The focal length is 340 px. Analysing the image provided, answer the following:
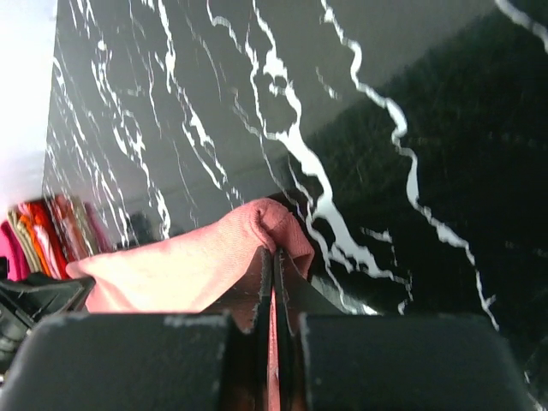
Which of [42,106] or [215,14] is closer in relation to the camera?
[215,14]

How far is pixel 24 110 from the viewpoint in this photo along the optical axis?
415 mm

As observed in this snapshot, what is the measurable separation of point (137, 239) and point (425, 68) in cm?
29.0

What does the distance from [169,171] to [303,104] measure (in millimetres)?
126

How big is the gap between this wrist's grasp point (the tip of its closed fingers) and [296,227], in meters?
0.018

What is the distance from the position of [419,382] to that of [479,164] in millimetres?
72

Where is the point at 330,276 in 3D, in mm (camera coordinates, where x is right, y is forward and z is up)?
(22, 135, -27)

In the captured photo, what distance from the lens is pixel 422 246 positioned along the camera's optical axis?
102mm

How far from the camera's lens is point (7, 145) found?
0.477m

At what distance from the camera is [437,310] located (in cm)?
10.4

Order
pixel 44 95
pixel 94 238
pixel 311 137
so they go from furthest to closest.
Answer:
pixel 94 238
pixel 44 95
pixel 311 137

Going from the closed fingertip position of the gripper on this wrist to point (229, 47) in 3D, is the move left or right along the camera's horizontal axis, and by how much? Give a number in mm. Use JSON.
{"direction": "left", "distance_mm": 19}

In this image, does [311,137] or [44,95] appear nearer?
[311,137]

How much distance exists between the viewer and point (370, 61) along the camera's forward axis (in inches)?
3.84

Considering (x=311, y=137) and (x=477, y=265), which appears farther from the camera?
(x=311, y=137)

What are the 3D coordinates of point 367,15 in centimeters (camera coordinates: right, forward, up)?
(2.6, 9.4, 5.5)

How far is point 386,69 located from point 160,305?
0.266m

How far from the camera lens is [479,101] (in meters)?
0.080

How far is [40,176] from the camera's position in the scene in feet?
2.087

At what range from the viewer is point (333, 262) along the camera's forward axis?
0.132 metres

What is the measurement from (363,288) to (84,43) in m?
0.286

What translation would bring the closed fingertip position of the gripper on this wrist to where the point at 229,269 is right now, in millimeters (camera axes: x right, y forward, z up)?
(-24, 34, -13)

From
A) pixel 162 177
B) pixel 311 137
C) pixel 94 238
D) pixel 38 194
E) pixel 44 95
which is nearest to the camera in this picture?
pixel 311 137

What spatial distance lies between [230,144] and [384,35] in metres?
0.087

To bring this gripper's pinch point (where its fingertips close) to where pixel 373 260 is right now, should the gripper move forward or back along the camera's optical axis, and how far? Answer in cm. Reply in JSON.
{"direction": "back", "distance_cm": 3.2}

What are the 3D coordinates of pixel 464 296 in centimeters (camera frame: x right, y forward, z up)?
(5.5, 9.7, -2.6)

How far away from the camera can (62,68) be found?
0.329 m
